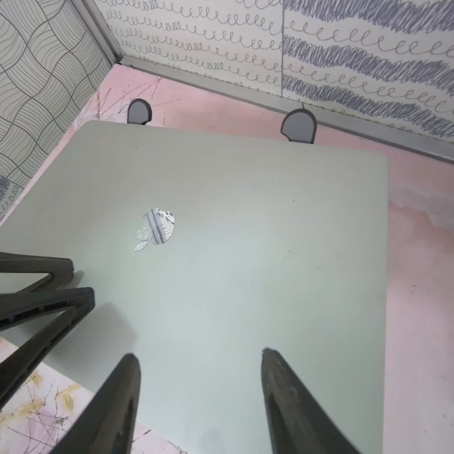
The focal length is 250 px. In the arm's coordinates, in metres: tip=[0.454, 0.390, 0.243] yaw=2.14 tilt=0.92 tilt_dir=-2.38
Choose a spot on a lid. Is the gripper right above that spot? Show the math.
Lid: pixel (231, 235)
Spot straight below the gripper: (224, 360)
Gap right in the image ≈ 0.006 m
Gap up in the image ≈ 0.076 m
Image right, in the arm's axes = (cos(yaw), sin(yaw)) = (cos(2.14), sin(2.14)) = (-0.539, 0.842)
Image up, in the arm's axes = (-sin(yaw), cos(yaw)) = (-0.842, -0.539)
Move = gap right × image right + gap up × image up = 0.006 × (-0.539, 0.842) + 0.076 × (-0.842, -0.539) = (-0.067, -0.036) m
Goal = tip + move = (0.454, 0.390) + (-0.067, -0.036) = (0.387, 0.354) m
Length of the move = √((-0.067)² + (-0.036)²) = 0.076 m
Lined up (within 0.02 m)? 0.076 ≥ 0.02, so no
